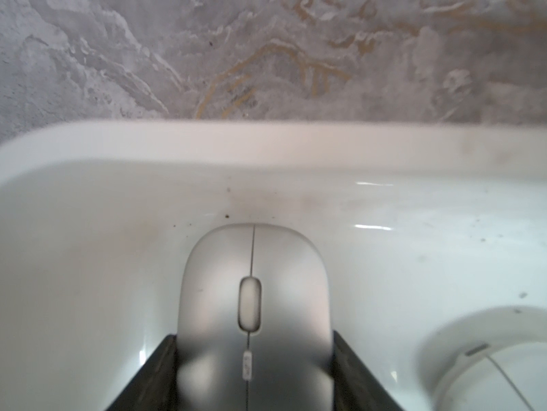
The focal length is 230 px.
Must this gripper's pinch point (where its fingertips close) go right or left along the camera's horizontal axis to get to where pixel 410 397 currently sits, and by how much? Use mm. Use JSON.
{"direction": "right", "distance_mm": 64}

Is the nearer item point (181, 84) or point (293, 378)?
point (293, 378)

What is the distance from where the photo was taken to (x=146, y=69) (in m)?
0.10

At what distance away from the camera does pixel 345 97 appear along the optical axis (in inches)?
3.64

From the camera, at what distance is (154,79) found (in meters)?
0.10

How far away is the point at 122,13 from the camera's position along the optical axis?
0.10 meters

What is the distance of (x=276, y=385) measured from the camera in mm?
69

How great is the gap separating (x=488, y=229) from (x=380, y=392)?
67mm

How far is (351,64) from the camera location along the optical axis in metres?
0.09

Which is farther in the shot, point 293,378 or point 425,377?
point 425,377

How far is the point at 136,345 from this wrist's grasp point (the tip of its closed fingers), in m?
0.06

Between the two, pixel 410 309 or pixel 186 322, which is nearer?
pixel 186 322

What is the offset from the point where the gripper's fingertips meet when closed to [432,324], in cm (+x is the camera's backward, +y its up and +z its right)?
(-0.1, 0.9, 7.0)

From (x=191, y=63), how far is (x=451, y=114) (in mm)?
102

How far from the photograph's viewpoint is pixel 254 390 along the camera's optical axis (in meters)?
0.07

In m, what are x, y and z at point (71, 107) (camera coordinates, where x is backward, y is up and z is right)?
(-0.099, 0.043, -0.094)

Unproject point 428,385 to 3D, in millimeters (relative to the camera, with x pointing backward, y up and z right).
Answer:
(-96, -66, 61)

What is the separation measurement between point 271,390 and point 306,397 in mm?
11

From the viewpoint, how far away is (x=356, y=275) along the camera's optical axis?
0.310ft

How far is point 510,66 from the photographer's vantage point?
0.09 m

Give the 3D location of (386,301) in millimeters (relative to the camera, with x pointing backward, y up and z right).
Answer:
(-95, -35, 44)

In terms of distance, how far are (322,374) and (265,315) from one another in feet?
0.08
